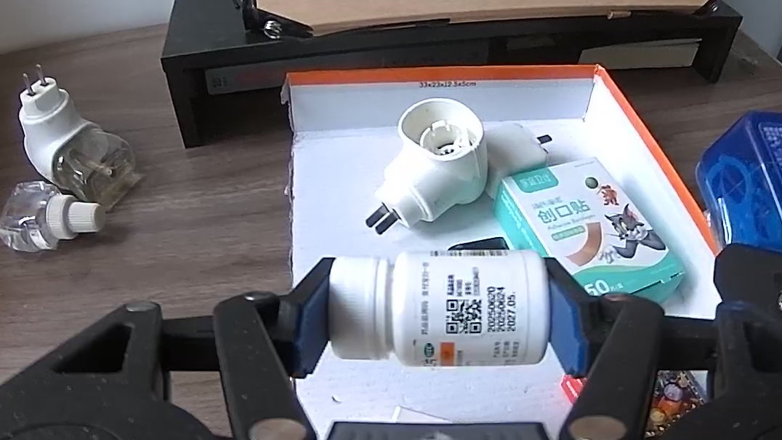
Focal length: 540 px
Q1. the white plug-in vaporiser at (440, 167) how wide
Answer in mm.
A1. 55 millimetres.

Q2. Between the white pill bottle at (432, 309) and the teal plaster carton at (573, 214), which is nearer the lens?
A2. The white pill bottle.

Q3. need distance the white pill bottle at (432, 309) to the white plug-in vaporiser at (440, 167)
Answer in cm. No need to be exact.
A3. 18 centimetres.

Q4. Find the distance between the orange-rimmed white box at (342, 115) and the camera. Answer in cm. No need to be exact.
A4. 38 centimetres.

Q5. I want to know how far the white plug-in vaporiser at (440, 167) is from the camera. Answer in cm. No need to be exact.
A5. 30 centimetres.

